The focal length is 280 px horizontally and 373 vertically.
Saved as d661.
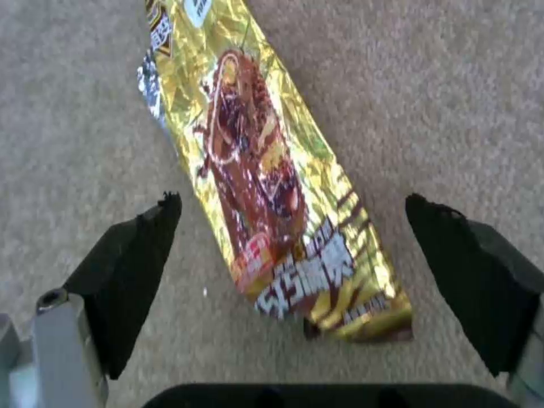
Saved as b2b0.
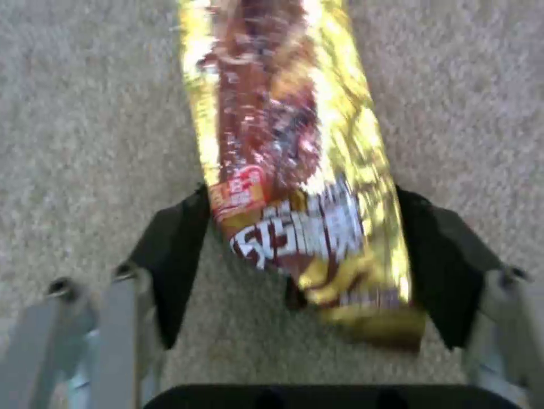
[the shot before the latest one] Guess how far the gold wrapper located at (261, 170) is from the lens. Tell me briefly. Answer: I'd say 14.8 cm.
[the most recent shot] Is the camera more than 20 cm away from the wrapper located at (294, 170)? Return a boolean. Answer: false
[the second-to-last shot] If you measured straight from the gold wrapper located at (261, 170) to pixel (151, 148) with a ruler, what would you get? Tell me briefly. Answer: Close to 6.5 cm.
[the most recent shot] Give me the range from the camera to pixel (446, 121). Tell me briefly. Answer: It's about 11.8 cm away.
